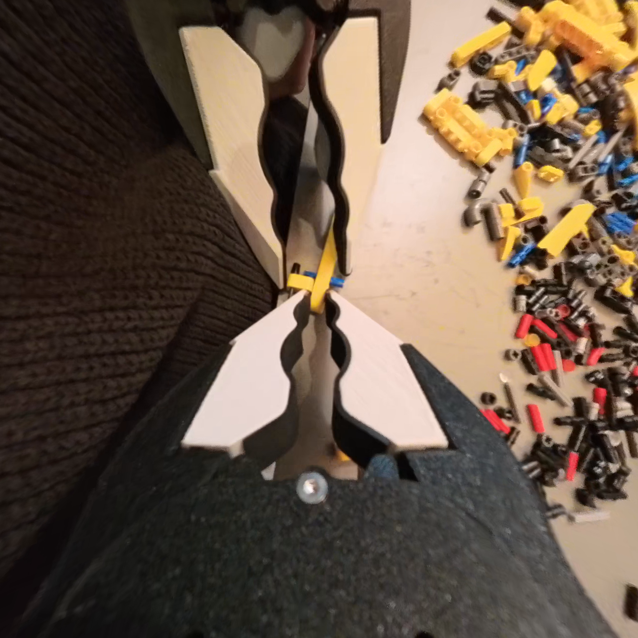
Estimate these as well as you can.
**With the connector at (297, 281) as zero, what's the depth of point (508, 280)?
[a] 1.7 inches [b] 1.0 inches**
[b]

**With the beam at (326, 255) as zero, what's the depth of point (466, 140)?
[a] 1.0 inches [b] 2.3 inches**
[a]

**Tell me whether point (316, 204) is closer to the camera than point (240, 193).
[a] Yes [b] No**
[b]

